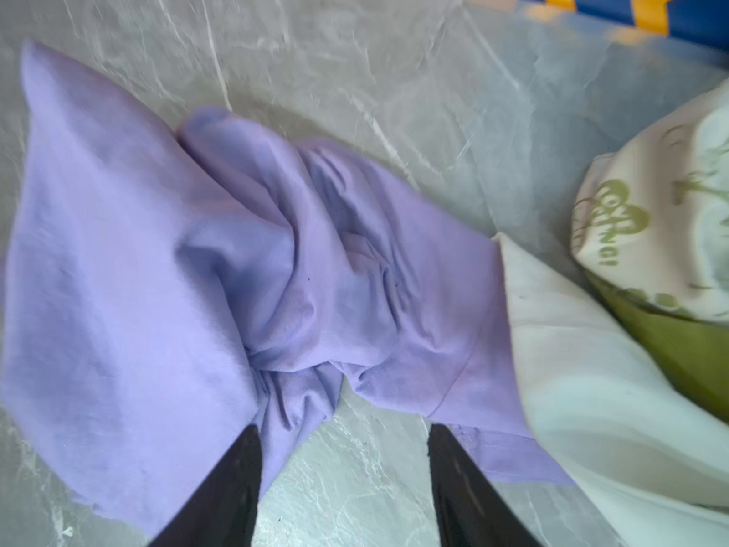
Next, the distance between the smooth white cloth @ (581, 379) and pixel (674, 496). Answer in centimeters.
4.6 centimeters
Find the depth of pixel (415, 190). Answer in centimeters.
25.2 centimeters
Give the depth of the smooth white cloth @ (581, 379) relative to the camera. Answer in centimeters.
14.7 centimeters
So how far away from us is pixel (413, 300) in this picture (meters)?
0.234 meters
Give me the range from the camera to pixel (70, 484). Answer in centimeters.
16.9 centimeters
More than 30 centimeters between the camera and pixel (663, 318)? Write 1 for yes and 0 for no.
0
